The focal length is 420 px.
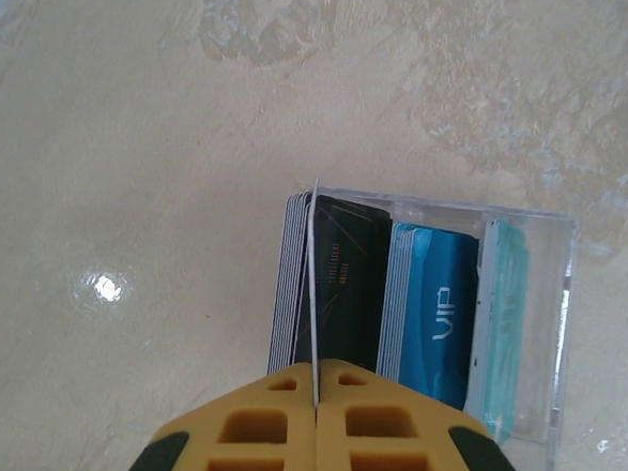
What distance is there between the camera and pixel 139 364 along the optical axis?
24.1cm

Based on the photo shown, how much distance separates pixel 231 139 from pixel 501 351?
0.564 feet

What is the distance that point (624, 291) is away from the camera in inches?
7.59

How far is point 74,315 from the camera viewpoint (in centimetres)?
25.2

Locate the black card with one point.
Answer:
(350, 283)

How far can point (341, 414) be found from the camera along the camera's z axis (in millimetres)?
69

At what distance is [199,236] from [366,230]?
0.11m

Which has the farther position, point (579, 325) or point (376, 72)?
point (376, 72)

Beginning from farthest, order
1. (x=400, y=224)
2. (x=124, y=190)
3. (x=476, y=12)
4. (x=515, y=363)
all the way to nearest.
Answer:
1. (x=124, y=190)
2. (x=476, y=12)
3. (x=515, y=363)
4. (x=400, y=224)

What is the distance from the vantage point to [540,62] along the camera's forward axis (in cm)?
20.4

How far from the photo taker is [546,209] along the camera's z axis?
0.659ft

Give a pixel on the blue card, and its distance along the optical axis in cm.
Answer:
[435,320], 16.3 cm

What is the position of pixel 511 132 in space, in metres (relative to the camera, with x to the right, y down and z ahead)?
(0.098, -0.051, 0.205)

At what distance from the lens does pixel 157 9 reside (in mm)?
249

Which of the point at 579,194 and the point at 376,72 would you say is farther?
the point at 376,72

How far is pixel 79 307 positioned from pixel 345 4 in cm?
23.5

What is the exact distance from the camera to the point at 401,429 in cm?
7.1

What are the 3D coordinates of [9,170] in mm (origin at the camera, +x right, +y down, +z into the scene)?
(-199, -42, 266)

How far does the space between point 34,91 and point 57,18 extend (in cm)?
4.9

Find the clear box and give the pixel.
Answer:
[562, 293]
